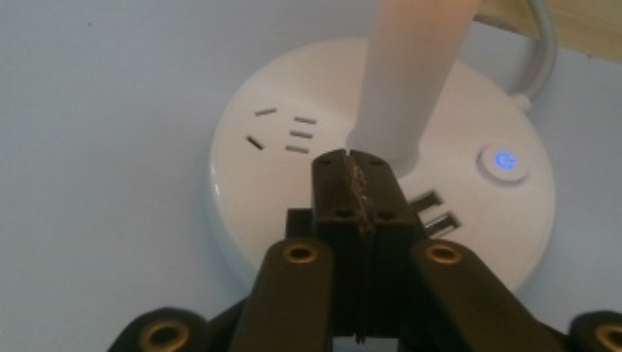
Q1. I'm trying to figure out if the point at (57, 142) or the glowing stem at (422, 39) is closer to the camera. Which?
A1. Going with the glowing stem at (422, 39).

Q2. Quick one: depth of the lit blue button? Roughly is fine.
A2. Roughly 14cm.

